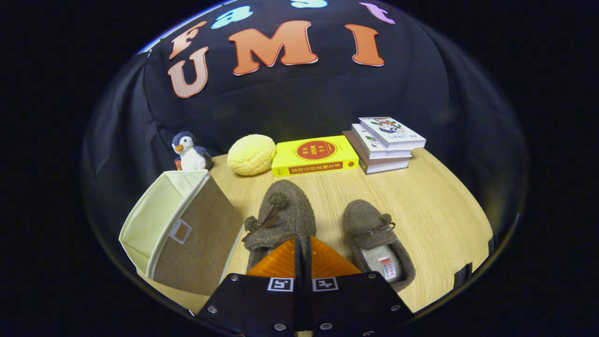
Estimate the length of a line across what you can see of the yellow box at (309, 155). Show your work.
Physical size ≈ 26.6 cm
Edge pixels: (273, 160), (354, 151)
Size in the image = √((354 − 273)² + (160 − 151)²) = 81 px
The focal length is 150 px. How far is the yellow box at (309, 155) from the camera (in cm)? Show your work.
Depth = focal length × physical size / size in the image = 150 × 26.6 / 81 = 49.3 cm
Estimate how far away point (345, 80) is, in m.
0.53
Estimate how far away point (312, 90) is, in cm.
56.2
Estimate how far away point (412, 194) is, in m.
0.34
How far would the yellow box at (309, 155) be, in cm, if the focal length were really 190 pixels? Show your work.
Depth = focal length × physical size / size in the image = 190 × 26.6 / 81 = 62.4 cm
